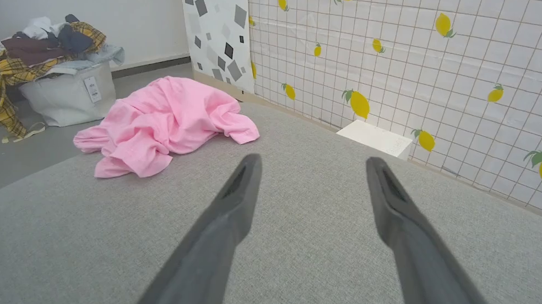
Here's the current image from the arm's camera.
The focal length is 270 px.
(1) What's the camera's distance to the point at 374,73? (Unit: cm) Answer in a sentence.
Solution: The z-distance from the camera to the point at 374,73 is 86cm.
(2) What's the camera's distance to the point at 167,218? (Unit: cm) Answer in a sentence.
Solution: The z-distance from the camera to the point at 167,218 is 32cm.
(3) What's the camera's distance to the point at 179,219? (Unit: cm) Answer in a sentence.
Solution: The z-distance from the camera to the point at 179,219 is 32cm.
